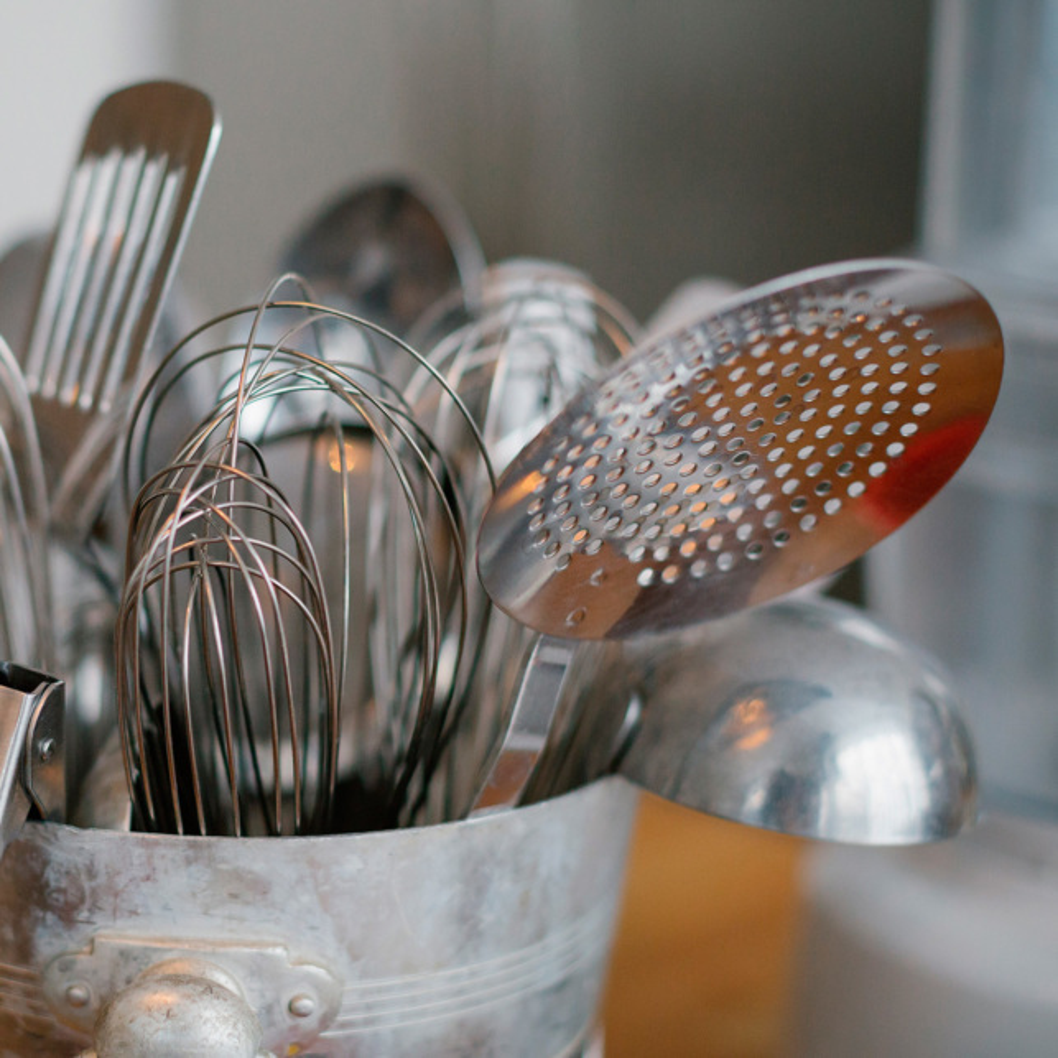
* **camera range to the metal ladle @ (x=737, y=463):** 40 cm
